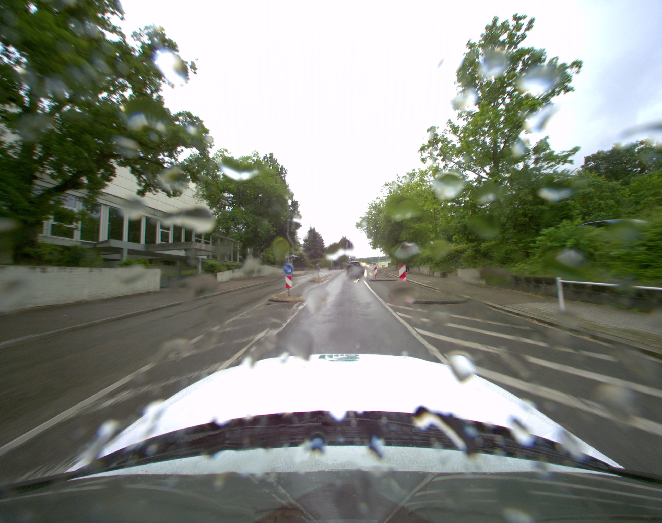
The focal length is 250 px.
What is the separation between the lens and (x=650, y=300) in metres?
5.58

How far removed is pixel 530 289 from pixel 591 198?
43084 millimetres

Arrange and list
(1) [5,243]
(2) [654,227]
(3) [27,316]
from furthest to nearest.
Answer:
(1) [5,243] > (3) [27,316] > (2) [654,227]

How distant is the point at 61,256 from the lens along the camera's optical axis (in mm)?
12226

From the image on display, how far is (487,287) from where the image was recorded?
11.1 meters

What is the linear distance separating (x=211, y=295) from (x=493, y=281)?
13275 mm

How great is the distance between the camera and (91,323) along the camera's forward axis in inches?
247

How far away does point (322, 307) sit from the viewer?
8396 millimetres

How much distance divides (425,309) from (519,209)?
21.6ft

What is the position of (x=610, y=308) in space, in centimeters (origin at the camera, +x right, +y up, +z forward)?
(680, -118, 613)

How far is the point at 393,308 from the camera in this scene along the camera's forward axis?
783 cm

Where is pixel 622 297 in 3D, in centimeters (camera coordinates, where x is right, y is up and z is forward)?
(715, -93, 618)

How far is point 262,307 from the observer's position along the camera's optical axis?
28.3ft

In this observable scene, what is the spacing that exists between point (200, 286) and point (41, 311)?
365 inches

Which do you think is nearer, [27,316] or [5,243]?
[27,316]

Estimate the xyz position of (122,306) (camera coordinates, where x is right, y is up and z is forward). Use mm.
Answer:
(-7706, -1648, 8966)

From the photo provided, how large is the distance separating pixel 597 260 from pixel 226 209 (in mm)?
29595

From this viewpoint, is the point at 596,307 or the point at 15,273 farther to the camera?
the point at 15,273

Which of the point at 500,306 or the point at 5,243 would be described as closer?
the point at 500,306

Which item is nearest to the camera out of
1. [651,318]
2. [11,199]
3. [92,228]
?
[651,318]

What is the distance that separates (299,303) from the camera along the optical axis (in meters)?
10.00

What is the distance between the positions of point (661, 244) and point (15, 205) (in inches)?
707

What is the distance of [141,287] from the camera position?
12.6 m
